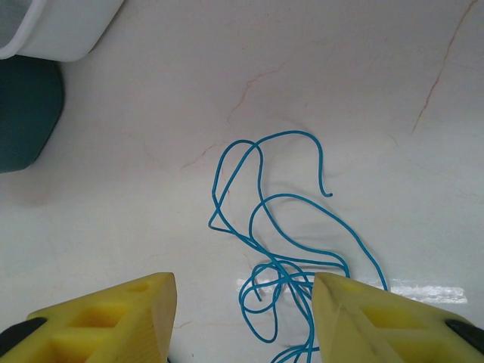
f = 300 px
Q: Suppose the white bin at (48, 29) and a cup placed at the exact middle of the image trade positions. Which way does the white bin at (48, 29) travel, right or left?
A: right
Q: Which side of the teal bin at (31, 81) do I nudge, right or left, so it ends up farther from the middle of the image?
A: right
